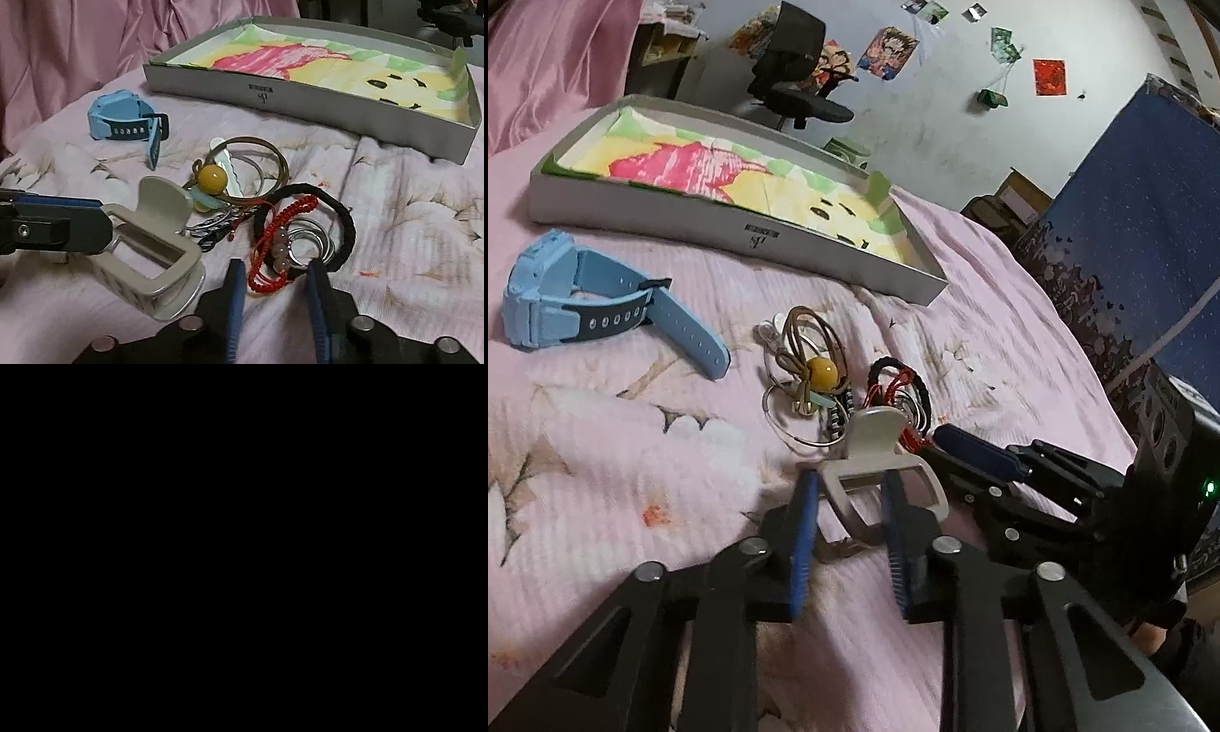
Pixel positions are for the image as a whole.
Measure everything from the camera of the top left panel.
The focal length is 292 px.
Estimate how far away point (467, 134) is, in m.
0.17
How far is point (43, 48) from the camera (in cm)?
40.7
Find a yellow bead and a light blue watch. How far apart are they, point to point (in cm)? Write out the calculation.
Yellow bead: pixel (213, 175), depth ≈ 16.4 cm
Light blue watch: pixel (114, 116), depth ≈ 22.5 cm
Offset in the image plane ≈ 12.2 cm
Depth offset = 22.5 - 16.4 = 6.1 cm
Straight-line distance = sqrt(offset in the image plane^2 + depth offset^2) = sqrt(12.2^2 + 6.1^2) = 13.6 cm
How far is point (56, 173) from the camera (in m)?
0.16
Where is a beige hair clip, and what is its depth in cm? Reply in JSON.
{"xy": [161, 206], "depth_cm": 12.8}
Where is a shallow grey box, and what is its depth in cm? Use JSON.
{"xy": [293, 92], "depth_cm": 22.2}
